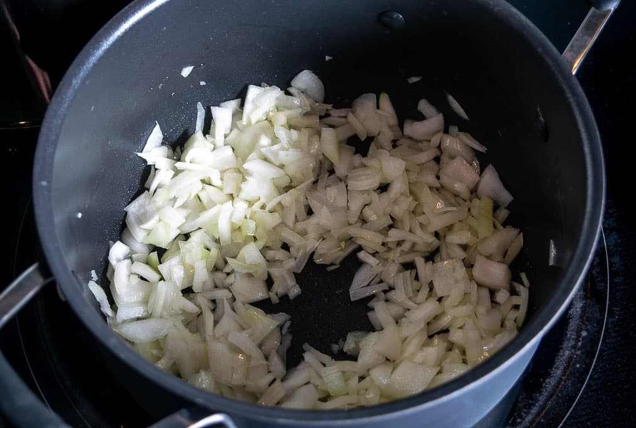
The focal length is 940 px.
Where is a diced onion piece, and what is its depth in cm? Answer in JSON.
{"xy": [493, 187], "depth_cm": 40.4}
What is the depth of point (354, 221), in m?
0.406
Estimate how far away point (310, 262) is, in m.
0.404
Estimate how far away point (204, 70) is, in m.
0.403
